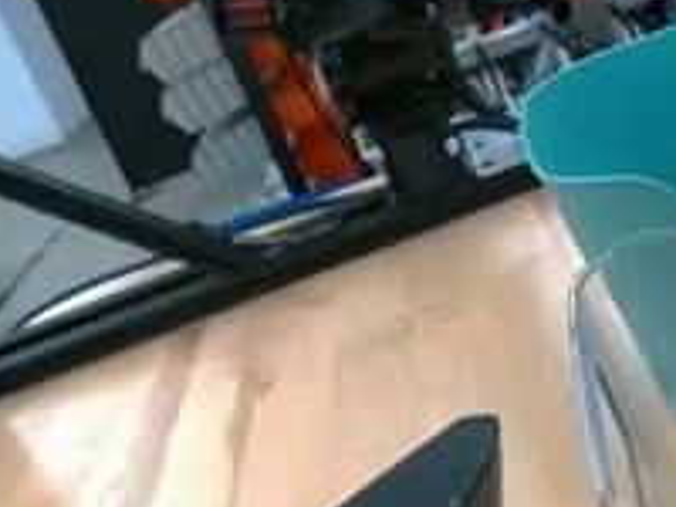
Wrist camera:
camera to the point at (x=464, y=177) distance pls
In inches, please. Answer: About 27.5 inches.
camera to the point at (x=167, y=437) distance pls
In inches, please. Answer: About 22.0 inches.
camera to the point at (x=322, y=434) distance pls
In inches, please. Answer: About 19.4 inches.
camera to the point at (x=153, y=319) distance pls
In inches, please. Answer: About 27.6 inches.
camera to the point at (x=583, y=390) distance pls
In inches, please. Answer: About 15.9 inches.
camera to the point at (x=417, y=113) distance pls
In inches, please. Answer: About 27.9 inches.
So how far away from us is the point at (x=430, y=261) in this picture? In inches, please. Answer: About 24.1 inches.
